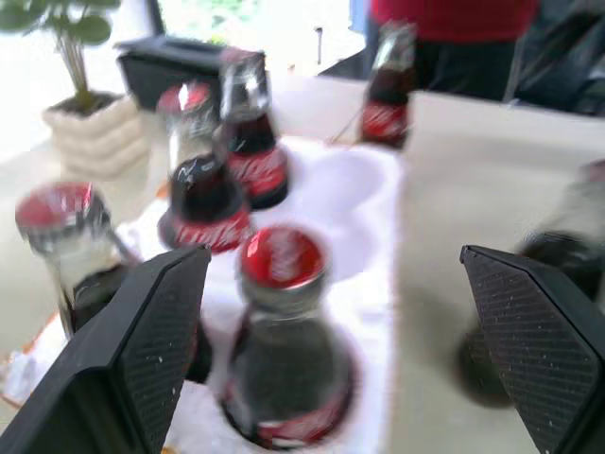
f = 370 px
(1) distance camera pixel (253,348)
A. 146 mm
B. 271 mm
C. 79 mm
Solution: A.
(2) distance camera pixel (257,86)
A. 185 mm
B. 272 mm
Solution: B.
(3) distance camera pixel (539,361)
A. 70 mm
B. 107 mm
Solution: A.
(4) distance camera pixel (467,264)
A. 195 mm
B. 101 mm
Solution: B.
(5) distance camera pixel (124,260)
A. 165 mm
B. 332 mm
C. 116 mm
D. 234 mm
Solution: A.
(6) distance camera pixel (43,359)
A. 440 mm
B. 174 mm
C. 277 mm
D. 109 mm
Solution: B.
